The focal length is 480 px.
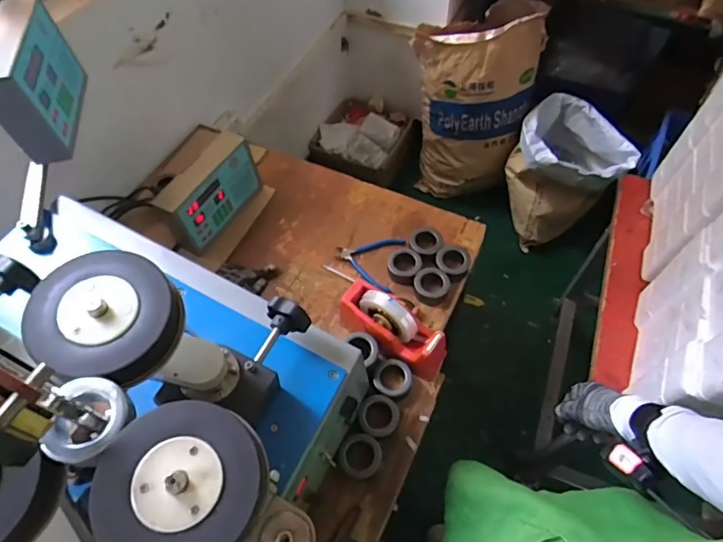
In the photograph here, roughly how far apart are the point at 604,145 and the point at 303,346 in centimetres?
132.3

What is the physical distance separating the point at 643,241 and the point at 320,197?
2.197 ft

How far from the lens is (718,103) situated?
77.0 centimetres

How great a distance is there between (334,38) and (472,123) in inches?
22.62

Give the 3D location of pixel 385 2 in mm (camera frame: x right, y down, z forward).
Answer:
(80, -900, 1588)

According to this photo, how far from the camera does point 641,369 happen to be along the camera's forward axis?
0.77 metres

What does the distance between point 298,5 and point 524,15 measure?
0.67 m

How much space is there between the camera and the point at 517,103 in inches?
60.56

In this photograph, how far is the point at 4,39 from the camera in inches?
29.53

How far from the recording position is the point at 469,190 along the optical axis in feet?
5.96

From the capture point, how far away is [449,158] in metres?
1.72

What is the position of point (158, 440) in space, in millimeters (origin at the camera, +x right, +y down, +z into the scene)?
(-172, 144, 413)

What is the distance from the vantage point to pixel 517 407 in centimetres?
146.8

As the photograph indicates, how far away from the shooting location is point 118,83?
0.98m

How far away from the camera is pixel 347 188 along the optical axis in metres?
1.11

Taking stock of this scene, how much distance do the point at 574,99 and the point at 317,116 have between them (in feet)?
2.90

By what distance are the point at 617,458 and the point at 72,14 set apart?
1.07 meters

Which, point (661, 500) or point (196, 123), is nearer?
point (661, 500)

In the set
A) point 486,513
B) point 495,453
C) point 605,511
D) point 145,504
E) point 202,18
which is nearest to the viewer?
point 145,504

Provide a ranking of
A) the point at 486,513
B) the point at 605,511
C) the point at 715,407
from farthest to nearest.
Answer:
the point at 486,513 > the point at 715,407 > the point at 605,511

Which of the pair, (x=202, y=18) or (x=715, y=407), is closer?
(x=715, y=407)

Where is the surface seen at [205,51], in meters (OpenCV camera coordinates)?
(-0.386, -0.546, 1.187)

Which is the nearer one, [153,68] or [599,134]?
[153,68]
